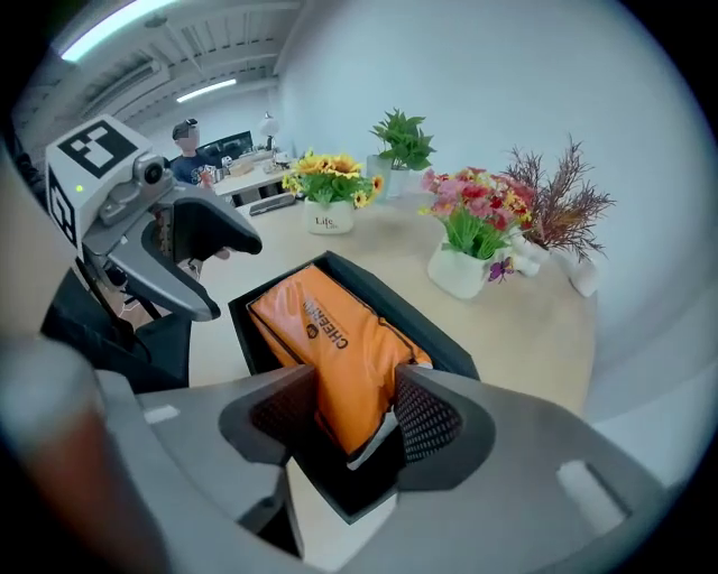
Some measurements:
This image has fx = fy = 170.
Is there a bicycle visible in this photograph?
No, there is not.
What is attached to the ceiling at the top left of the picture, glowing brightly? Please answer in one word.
Light
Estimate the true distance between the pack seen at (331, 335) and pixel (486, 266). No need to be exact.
~237 mm
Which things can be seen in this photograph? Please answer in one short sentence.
The view includes gripper jaws, an orange pouch in a black box, potted plants and flowers, a table, a person and ceiling lights.
